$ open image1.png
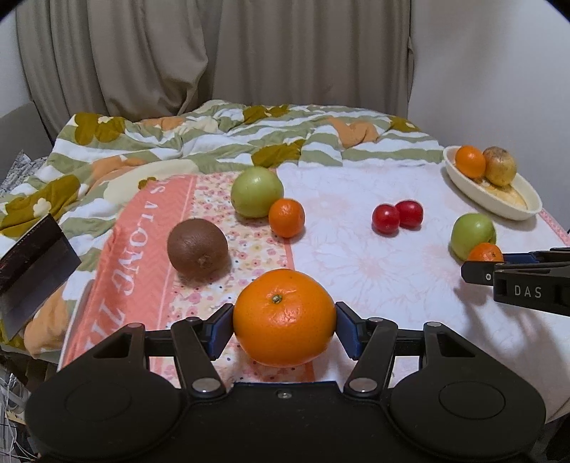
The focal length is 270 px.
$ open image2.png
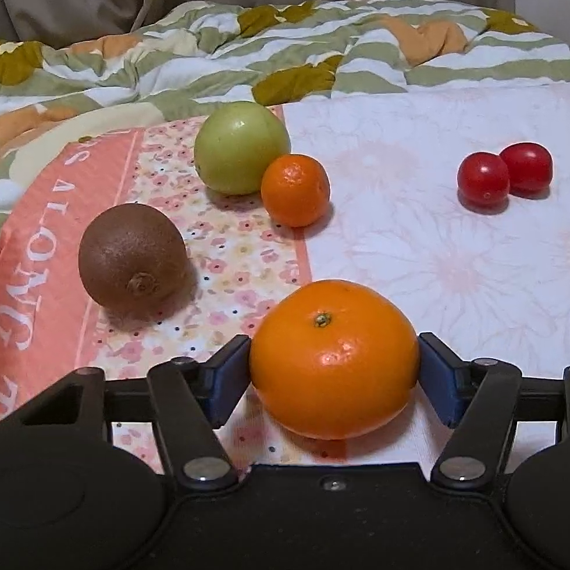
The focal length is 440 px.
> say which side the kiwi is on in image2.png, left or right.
Left.
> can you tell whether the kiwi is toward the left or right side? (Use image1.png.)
Left.
